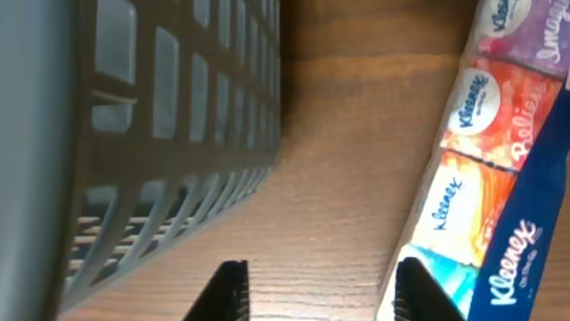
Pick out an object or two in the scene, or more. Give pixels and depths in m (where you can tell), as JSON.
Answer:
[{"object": "tissue pack", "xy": [518, 132], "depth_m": 0.227}, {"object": "basket wall", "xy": [174, 46]}]

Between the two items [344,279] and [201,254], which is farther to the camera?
[201,254]

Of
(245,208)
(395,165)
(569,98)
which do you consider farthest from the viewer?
(245,208)

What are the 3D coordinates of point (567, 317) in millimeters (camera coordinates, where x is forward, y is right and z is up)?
(273, 174, -97)

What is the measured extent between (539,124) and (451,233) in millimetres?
73

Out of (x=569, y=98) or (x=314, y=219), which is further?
(x=314, y=219)

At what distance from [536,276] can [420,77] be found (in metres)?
0.14

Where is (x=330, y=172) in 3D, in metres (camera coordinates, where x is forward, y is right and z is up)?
(0.312, 0.031, -0.008)

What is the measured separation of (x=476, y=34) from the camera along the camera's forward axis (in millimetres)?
240

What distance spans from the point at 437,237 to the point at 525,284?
4.9 cm

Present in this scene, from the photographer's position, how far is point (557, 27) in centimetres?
22.5

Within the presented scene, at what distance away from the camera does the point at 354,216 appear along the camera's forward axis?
0.31 m

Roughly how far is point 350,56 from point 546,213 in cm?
15.8

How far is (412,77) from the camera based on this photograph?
301 millimetres

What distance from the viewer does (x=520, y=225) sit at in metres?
0.23

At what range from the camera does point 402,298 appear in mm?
82

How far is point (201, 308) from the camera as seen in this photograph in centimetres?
7.8

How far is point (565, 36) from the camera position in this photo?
22.4cm
